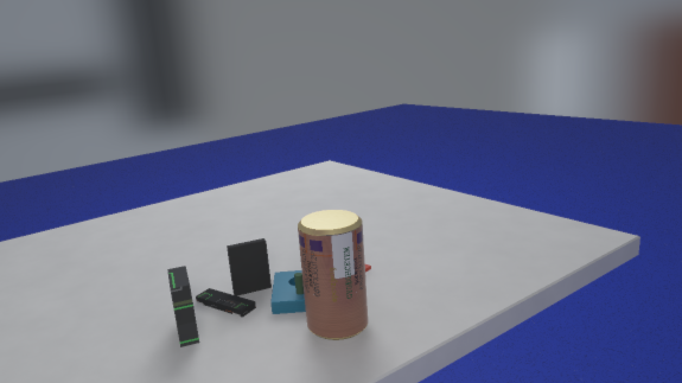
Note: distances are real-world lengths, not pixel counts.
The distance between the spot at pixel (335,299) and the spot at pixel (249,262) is 159 millimeters.
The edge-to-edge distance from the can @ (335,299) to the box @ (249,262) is 93 millimeters.
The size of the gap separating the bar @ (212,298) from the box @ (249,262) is 9 millimeters.
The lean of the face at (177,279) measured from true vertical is 90 degrees.
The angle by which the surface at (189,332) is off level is 90 degrees.
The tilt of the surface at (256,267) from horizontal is 90 degrees.
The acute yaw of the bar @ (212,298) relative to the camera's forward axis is 58 degrees.
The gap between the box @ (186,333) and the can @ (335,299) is 115 millimeters.
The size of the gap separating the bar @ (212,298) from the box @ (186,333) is 29 millimeters.
